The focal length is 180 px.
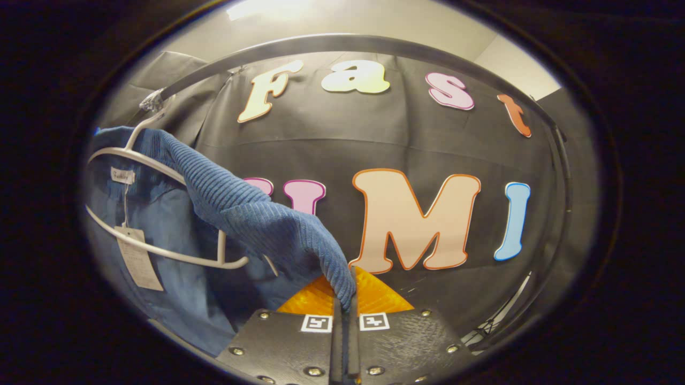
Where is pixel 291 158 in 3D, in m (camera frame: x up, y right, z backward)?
(0.120, -0.143, -0.443)

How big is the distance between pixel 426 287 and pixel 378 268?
0.16m

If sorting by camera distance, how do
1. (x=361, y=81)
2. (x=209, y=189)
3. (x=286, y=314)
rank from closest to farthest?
(x=286, y=314)
(x=209, y=189)
(x=361, y=81)

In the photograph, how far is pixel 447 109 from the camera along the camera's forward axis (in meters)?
0.44

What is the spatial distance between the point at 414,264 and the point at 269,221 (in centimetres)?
39.8

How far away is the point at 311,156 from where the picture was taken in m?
0.43

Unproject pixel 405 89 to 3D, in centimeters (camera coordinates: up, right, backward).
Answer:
(43.5, 21.8, -46.6)

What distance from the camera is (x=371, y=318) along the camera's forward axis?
6.0 cm

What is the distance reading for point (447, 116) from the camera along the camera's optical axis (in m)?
0.43

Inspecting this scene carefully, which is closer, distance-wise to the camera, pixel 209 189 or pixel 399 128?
pixel 209 189

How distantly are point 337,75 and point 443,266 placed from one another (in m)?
0.81

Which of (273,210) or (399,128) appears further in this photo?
(399,128)

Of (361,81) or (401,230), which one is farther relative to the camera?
(361,81)

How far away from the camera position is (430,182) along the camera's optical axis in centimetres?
38.3

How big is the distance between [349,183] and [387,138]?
171 millimetres

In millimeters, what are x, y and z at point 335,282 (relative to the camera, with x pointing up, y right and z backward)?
(-61, -5, -94)

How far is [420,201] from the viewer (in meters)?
0.38

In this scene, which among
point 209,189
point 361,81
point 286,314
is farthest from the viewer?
point 361,81

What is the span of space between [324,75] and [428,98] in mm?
406

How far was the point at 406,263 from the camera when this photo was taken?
377mm

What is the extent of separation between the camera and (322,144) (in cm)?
42.9

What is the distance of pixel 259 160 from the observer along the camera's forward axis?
46.4 centimetres

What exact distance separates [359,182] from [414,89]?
47.3 cm
